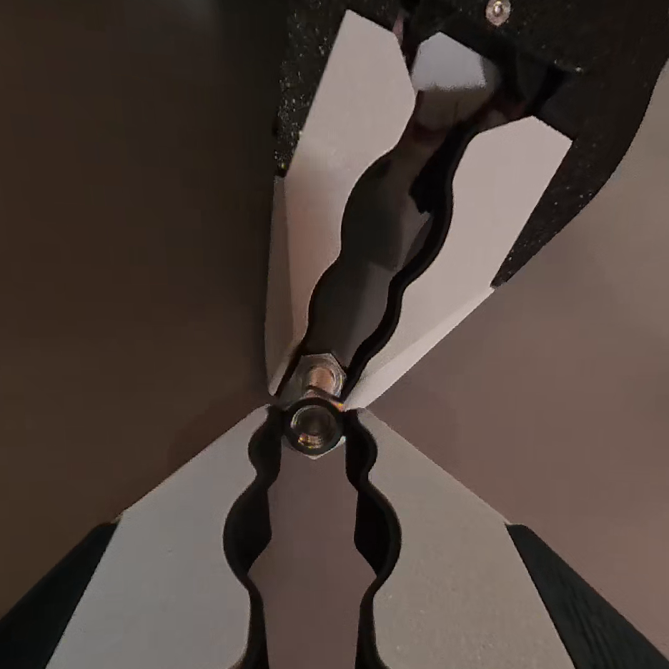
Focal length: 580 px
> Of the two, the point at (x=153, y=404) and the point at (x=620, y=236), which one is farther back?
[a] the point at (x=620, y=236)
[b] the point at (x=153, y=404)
a
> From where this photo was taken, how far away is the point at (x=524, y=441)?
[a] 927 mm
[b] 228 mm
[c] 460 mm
b
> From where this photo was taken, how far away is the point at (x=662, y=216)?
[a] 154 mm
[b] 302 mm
b
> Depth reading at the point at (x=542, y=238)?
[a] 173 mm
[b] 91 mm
a
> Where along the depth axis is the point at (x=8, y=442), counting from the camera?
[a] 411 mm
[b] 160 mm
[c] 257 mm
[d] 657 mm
b
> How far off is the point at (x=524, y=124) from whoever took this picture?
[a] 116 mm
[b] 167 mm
b
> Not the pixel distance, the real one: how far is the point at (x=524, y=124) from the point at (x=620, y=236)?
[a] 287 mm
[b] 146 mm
b
